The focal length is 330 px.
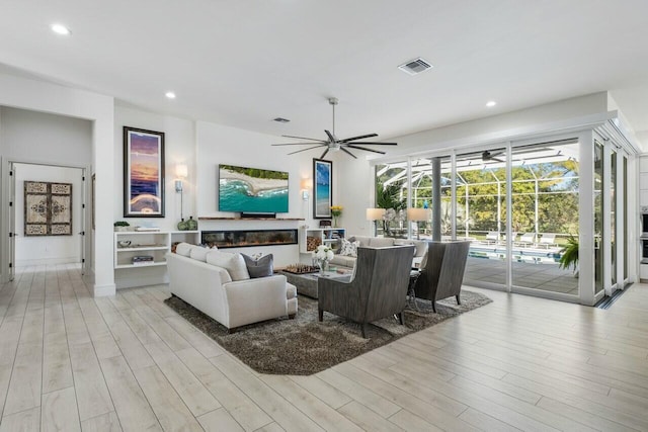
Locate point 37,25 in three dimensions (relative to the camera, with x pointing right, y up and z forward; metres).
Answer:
(-2.79, 1.86, 3.23)

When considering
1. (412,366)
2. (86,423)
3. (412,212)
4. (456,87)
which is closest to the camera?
(86,423)

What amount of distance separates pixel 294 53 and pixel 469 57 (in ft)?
6.53

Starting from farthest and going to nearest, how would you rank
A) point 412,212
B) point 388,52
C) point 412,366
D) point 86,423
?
point 412,212 > point 388,52 > point 412,366 > point 86,423

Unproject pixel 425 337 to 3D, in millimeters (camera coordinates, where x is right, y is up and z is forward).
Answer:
(1086, -1297, 3537)

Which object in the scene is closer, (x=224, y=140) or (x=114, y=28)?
(x=114, y=28)

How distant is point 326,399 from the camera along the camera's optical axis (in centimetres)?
234

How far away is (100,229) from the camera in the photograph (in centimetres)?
524

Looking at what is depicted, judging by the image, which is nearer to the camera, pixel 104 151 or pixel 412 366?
pixel 412 366

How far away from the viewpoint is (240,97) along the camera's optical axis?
16.9 ft

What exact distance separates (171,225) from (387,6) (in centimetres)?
530

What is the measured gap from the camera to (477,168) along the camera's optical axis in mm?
6273

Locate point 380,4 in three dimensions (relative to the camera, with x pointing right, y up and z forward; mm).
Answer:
(485, 1828, 2863)

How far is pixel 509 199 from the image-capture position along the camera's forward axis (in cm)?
579

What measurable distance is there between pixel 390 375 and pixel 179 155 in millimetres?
5645

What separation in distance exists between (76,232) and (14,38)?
22.5 ft

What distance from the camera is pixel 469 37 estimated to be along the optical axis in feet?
11.0

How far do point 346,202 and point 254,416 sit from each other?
22.7 ft

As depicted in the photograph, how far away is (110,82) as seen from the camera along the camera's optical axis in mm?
4641

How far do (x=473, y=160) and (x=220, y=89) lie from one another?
4.69m

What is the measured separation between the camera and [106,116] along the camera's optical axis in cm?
523

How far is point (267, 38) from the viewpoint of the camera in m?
3.44

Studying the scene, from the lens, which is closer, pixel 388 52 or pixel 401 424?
pixel 401 424
